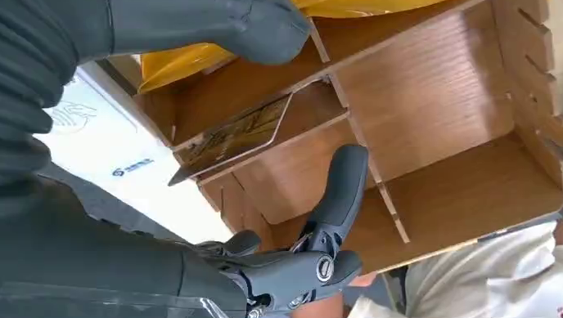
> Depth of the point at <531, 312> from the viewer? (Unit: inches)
Approximately 24.5 in.
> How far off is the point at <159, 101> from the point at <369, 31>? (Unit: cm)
Around 11.9 cm.
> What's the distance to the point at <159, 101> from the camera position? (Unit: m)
Approximately 0.203 m.
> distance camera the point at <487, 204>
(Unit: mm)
Roughly 215 mm.
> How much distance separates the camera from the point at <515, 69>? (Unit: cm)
Estimated at 20.0 cm.
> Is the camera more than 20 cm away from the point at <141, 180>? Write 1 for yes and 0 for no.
1
